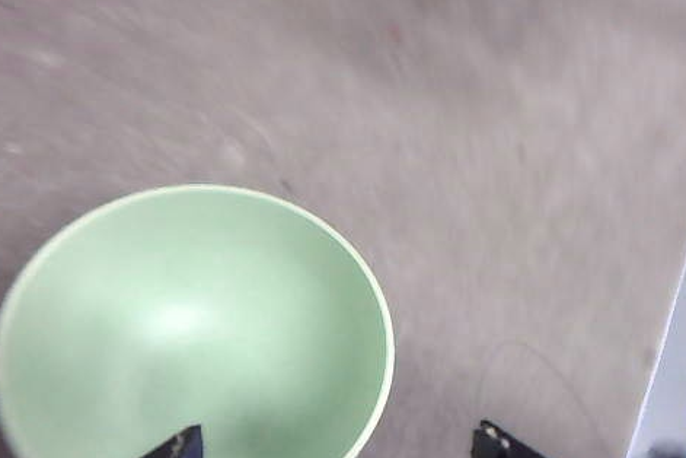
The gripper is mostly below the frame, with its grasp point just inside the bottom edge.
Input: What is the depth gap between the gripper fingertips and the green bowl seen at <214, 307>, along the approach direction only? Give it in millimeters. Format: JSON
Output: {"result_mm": 211}
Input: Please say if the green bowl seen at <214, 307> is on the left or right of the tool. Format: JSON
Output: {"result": "left"}
